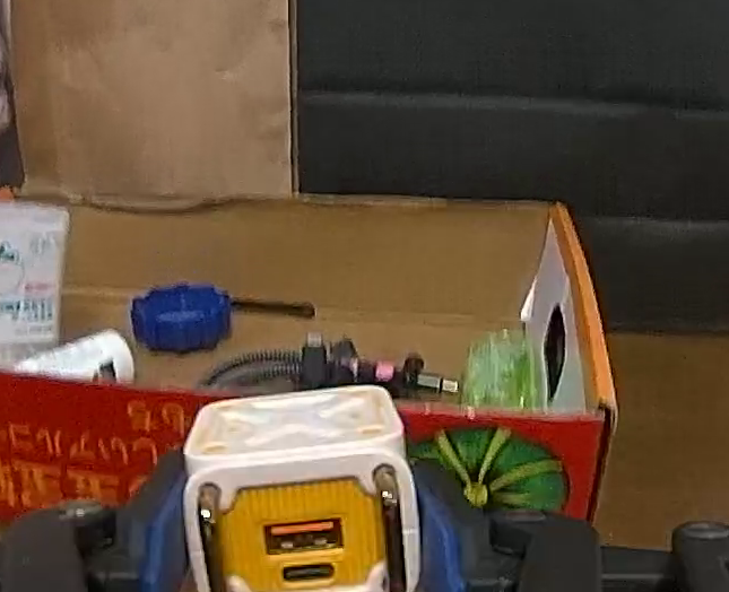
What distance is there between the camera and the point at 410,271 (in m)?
0.465

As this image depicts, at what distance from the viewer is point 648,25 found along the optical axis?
0.408 m

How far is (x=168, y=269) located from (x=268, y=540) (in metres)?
0.381

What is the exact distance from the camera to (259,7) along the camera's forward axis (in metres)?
0.483

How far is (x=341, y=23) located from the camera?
0.433m

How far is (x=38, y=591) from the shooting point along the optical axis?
7.4cm

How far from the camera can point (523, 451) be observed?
24.0 cm

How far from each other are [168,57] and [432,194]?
0.606 ft

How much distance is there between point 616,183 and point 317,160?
165mm

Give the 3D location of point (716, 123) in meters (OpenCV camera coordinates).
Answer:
(0.191, -0.091, 0.419)

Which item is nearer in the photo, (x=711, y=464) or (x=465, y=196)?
(x=711, y=464)

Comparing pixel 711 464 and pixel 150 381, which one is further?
pixel 150 381

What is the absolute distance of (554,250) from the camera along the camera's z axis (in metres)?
0.409

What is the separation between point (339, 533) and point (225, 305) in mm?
327

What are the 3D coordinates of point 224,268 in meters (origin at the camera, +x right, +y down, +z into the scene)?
(-0.081, -0.016, 0.481)

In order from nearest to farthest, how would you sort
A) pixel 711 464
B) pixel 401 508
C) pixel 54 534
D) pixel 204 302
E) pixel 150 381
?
pixel 54 534, pixel 401 508, pixel 711 464, pixel 150 381, pixel 204 302

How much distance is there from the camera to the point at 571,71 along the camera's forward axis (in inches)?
16.73
